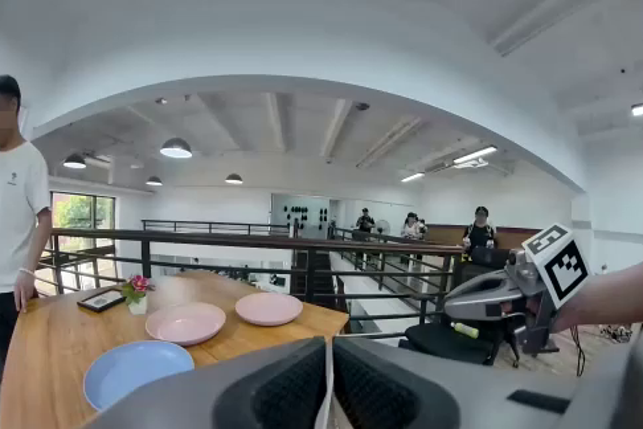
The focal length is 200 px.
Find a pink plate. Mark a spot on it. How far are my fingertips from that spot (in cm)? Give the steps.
Where the fingertips would meet: pixel (338, 336), depth ≈ 11.0 cm
Pink plate: pixel (258, 307), depth ≈ 71.4 cm
Ahead = object depth − fingertip depth = 71.4 − 11.0 = 60.4 cm
Right of the fingertips ≈ -25.6 cm
Down from the fingertips ≈ 18.6 cm
Straight-line distance = √(ahead² + right² + down²) = √(60.4² + (-25.6)² + 18.6²) = 68.2 cm
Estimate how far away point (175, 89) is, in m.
1.117
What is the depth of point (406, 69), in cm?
122.0
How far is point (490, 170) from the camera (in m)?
4.159
